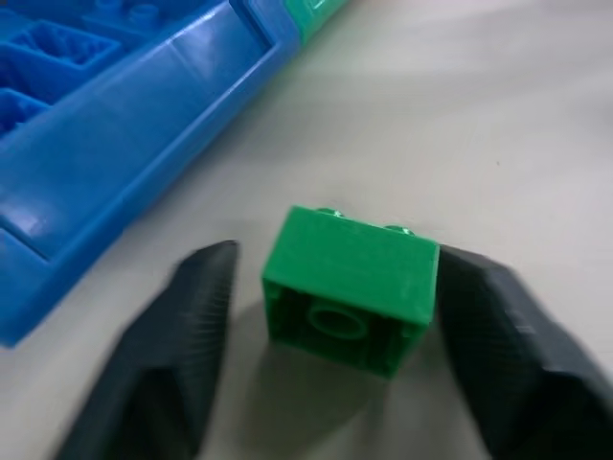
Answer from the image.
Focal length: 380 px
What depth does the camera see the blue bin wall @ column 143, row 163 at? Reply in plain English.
About 0.085 m.
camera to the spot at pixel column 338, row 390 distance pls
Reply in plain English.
Roughly 0.087 m.
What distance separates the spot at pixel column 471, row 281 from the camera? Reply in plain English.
0.082 m from the camera.
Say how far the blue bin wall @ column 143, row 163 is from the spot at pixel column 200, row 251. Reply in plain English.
My estimate is 0.024 m.
